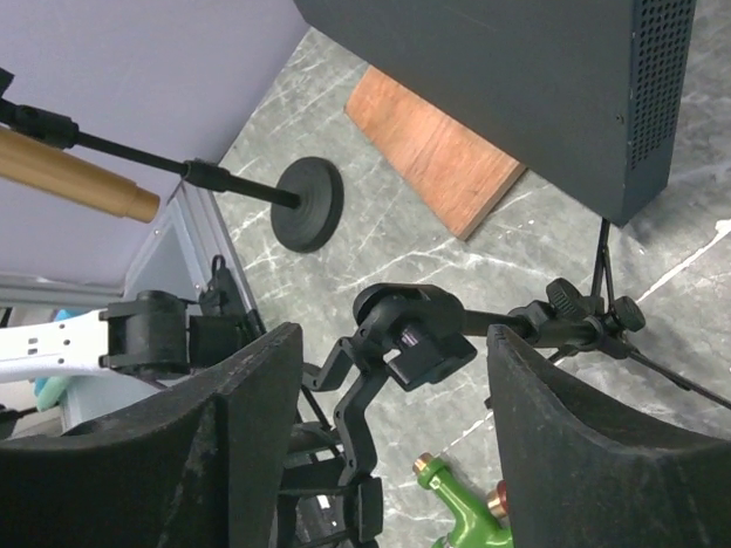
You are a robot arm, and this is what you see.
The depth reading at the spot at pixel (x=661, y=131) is 262 millimeters.
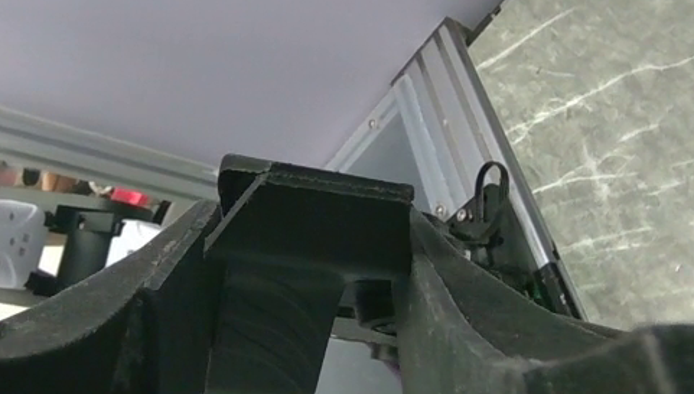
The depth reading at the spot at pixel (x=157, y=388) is 98 millimeters.
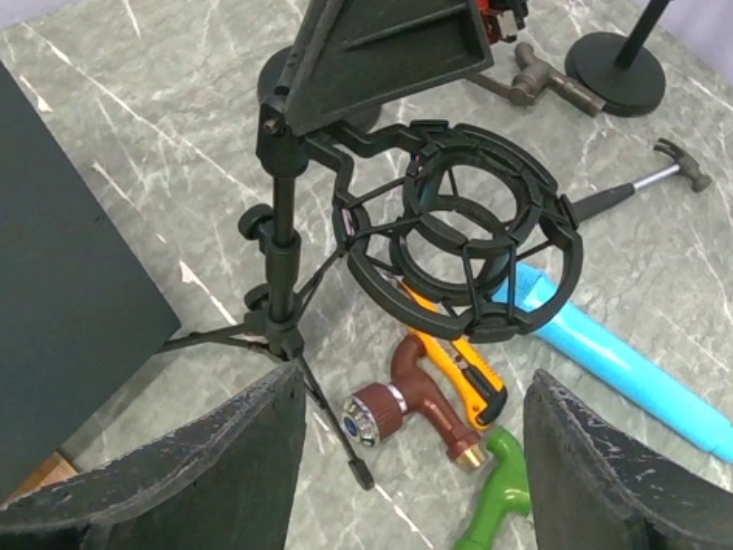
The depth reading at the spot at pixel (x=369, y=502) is 448 millimeters.
